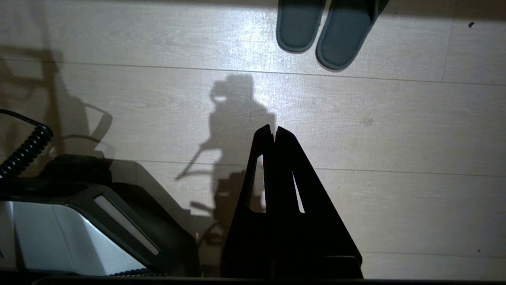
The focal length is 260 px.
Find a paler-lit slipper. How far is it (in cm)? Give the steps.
Position in the image: (354, 14)
Edges: (328, 16), (365, 38)
Size in the image = √((365 − 328)² + (38 − 16)²) = 43 px
Actual size ≈ 8.4 cm
Depth = focal length × actual size ÷ size in the image = 260 × 8.4 ÷ 43 = 50.8 cm
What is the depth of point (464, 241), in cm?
58.8
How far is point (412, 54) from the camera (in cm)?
51.4
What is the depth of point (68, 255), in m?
0.31
